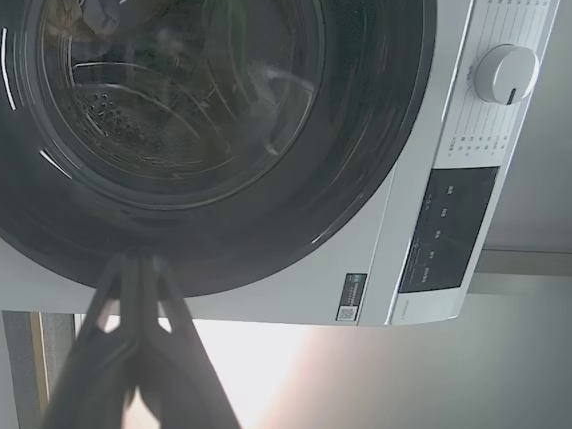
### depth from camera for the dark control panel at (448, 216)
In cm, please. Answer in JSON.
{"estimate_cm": 60.7}

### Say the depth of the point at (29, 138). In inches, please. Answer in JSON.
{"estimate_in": 18.0}

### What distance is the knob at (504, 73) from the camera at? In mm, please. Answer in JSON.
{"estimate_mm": 541}

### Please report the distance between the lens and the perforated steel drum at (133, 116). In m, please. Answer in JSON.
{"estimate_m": 0.509}

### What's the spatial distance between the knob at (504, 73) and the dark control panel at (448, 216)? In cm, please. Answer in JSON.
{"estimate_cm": 15.7}

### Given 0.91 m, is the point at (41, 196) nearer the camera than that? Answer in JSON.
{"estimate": true}

